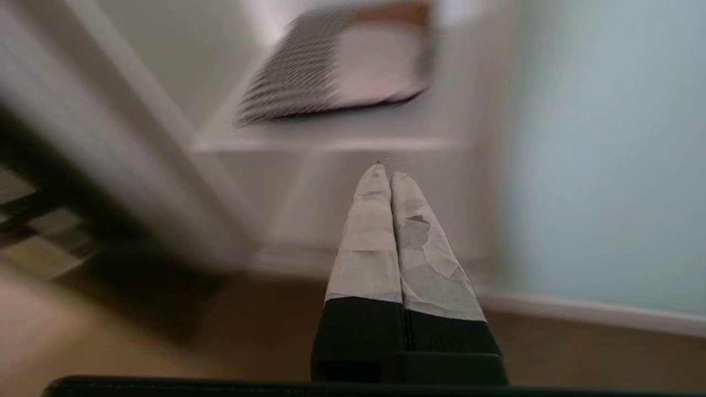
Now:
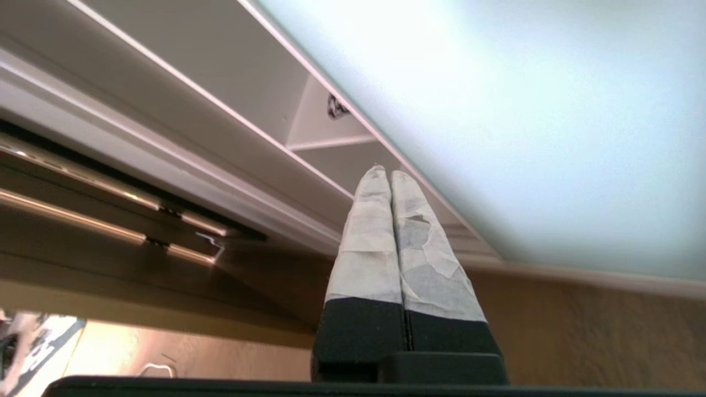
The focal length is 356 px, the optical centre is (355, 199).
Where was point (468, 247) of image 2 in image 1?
[317, 262]
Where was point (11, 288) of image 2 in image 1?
out of view
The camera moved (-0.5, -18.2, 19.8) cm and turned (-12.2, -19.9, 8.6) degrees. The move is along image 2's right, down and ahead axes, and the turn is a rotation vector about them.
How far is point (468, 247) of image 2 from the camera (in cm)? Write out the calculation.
Same point in image 1: (317, 262)
Lens distortion: small
Corrected for the turn = (317, 262) rotated by (12.2, 19.9, -8.6) degrees = (446, 181)
Disparity in y = 181 − 247 = -66 px
Pixels from centre = 181 − 199 = -18 px
Depth = (focal length × move down − pixels from centre × move ahead) / disparity = (356 × (-18.2) − (-18) × 19.8) / (-66) = (-6479.2 − (-356.4)) / (-66) = -6122.8 / (-66) = 92.8 cm
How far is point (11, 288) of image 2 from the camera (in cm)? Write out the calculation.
Same point in image 1: out of view, so can't triangulate
Depth ≈ 52.0 cm
